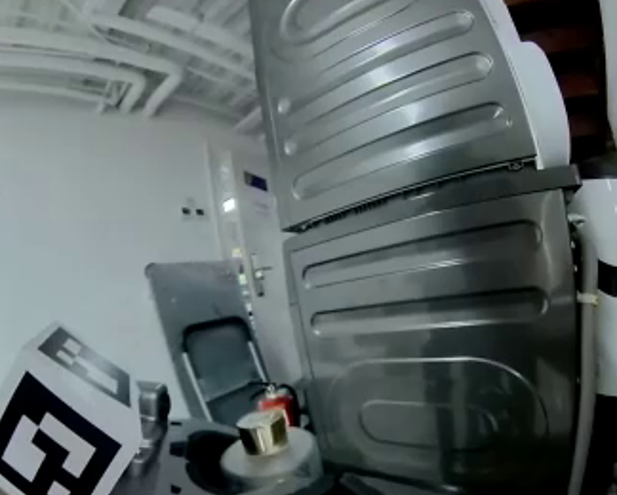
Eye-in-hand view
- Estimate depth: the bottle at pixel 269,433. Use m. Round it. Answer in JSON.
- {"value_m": 0.14}
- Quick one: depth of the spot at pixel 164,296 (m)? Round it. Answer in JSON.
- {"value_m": 1.55}
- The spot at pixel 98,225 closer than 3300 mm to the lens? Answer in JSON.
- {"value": true}
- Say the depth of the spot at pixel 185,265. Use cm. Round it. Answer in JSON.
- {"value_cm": 174}
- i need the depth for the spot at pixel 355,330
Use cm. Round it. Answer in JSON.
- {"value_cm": 49}
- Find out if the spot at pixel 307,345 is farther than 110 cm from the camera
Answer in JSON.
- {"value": false}
